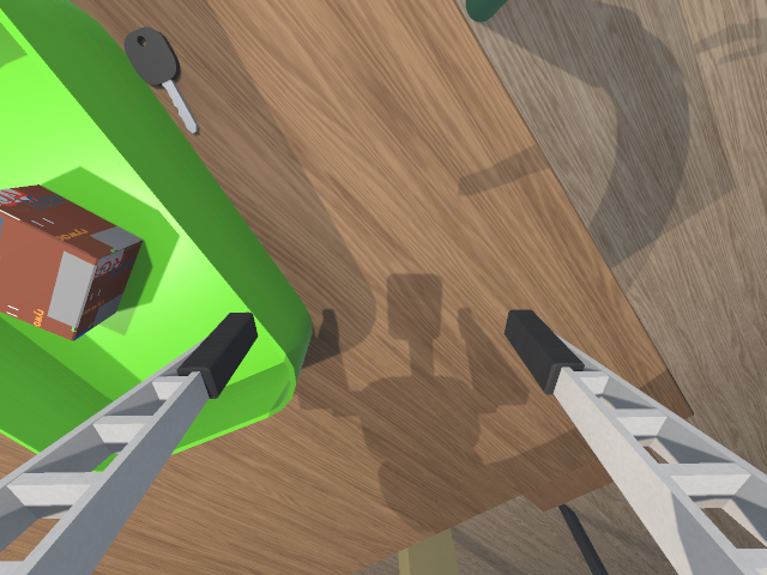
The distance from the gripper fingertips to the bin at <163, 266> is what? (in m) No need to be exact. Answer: 0.17
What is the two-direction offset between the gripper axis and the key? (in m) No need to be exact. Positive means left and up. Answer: (0.11, 0.09)
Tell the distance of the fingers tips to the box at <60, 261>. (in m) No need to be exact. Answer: 0.17
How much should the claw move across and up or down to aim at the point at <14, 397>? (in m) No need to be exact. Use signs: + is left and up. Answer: (0.24, -0.10)
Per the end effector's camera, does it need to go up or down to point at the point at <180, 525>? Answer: down
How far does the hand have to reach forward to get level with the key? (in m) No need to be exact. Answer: 0.09
